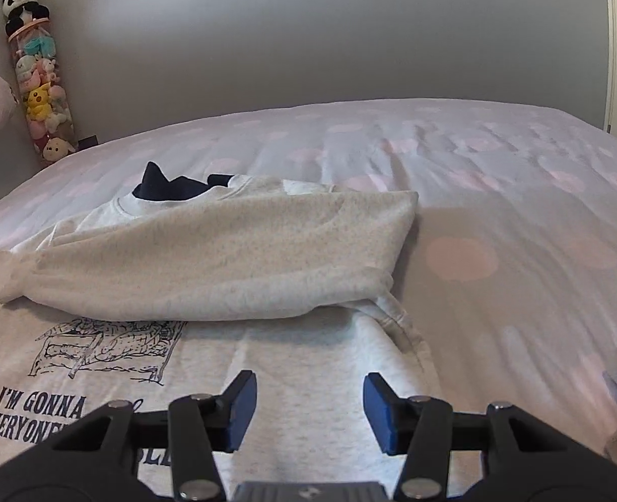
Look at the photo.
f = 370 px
Pixel x=508, y=63 vs pixel x=573, y=248, which is nearer the lens?
pixel x=573, y=248
Pixel x=111, y=126 and pixel x=309, y=477: which of them is farther from the lens?
pixel x=111, y=126
Length of the straight line joining pixel x=327, y=19 and pixel x=111, y=126?
around 1.30 metres
If I'm looking through this camera, how far away is pixel x=84, y=355?
around 0.25 metres
Could you check if pixel x=327, y=19 is closer to the camera than 0.63 metres? Yes or no?
no
